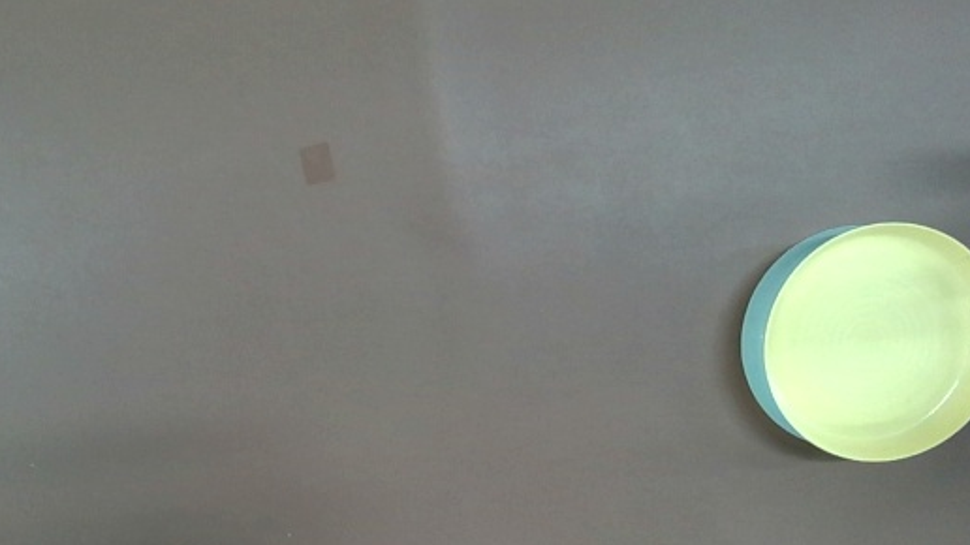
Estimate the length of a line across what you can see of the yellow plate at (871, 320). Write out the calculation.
True size: about 18.4 cm
Edges: (869, 226), (869, 459)
Size in the image = 459 - 226 = 233 px
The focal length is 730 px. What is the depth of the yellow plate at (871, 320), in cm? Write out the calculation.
Depth = focal length * true size / size in the image = 730 * 18.4 / 233 = 57.6 cm
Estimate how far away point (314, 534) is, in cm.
61.3
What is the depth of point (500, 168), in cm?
57.4
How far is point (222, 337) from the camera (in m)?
0.593
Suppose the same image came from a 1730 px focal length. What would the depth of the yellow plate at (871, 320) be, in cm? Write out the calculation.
Depth = focal length * true size / size in the image = 1730 * 18.4 / 233 = 136.6 cm
